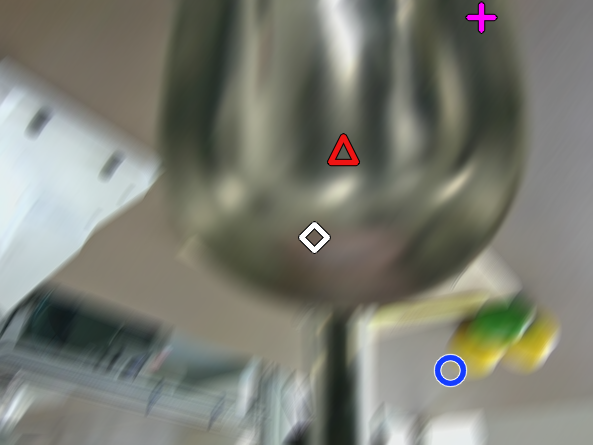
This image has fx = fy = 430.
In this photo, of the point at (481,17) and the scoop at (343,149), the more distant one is the point at (481,17).
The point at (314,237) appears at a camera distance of 10.1 cm.
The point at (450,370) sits 79.9 cm from the camera.
